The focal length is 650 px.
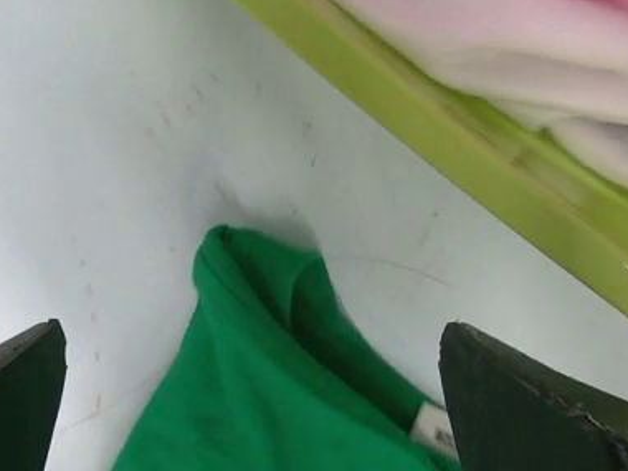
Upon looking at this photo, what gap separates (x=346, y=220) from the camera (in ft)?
0.684

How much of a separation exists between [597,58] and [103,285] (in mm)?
171

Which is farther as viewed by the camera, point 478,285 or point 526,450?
point 478,285

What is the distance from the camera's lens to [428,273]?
207 millimetres

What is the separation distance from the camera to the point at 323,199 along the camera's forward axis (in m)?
0.208

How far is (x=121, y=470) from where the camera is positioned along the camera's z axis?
22.8 centimetres

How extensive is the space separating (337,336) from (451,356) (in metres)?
0.075

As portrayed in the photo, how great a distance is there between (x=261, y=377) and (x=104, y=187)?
8.7 centimetres

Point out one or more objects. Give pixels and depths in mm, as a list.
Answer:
- basket (413, 96): 132 mm

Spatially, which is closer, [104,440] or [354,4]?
[354,4]

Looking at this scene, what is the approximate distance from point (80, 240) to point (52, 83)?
0.182 ft

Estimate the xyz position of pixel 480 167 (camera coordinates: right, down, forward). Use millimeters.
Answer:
(34, -14, 136)

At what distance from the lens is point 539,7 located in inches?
5.75

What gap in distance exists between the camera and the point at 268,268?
21.0 cm

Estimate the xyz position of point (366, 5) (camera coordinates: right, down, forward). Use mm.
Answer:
(11, -50, 143)

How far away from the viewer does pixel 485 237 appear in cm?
20.1

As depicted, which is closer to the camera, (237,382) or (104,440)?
(237,382)

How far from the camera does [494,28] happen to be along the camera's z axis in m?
0.143
